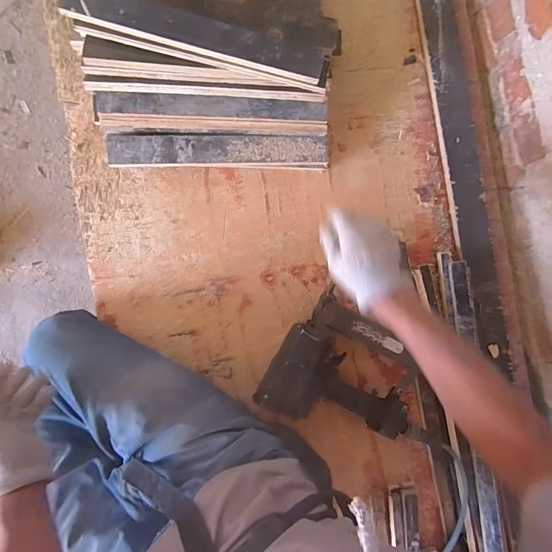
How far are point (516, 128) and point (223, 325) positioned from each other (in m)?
0.669

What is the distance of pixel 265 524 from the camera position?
416 millimetres

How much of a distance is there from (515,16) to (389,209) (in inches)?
15.76

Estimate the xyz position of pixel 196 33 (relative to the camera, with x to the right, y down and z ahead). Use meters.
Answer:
(-0.115, -0.352, 0.512)

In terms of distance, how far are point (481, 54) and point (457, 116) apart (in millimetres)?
134

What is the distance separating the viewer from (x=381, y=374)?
0.683 metres

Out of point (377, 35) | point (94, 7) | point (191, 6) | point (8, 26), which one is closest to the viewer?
point (94, 7)

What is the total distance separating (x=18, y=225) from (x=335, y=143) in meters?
1.128

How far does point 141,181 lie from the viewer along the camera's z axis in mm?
621

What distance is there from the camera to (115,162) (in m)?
0.589

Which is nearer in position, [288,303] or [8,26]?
[288,303]

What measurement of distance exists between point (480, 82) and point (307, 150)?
390 mm

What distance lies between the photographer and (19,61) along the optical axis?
117.8 centimetres

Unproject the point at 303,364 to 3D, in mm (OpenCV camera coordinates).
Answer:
(45, 148, 586)

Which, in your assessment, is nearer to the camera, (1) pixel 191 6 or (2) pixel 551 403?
(1) pixel 191 6

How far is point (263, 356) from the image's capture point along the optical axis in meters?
0.646

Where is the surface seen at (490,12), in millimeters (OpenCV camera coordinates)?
(411, -505, 675)

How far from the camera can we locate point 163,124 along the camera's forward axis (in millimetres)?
581

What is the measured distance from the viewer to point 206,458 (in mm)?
509

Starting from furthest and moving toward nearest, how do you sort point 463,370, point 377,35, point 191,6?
point 377,35 > point 191,6 > point 463,370

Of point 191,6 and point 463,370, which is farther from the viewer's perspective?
point 191,6

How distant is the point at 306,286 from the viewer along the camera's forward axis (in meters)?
0.659

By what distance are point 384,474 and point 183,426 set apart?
41.4 centimetres
